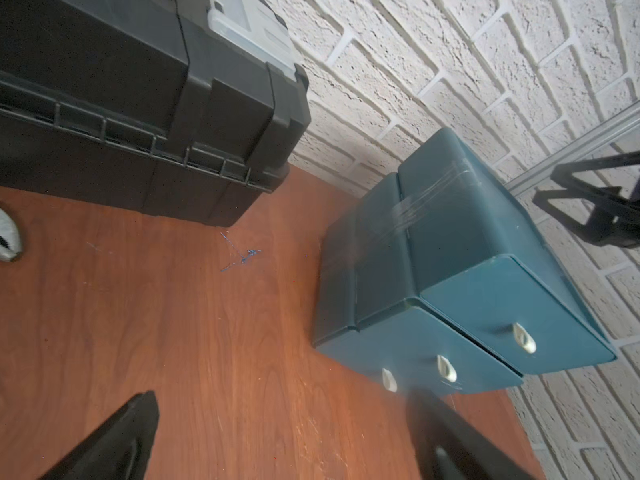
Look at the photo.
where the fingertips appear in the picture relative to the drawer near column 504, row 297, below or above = below
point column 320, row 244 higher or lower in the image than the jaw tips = higher
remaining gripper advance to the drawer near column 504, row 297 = 11.3 centimetres
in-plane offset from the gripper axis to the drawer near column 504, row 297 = 17.7 centimetres to the right; 4.5 centimetres down
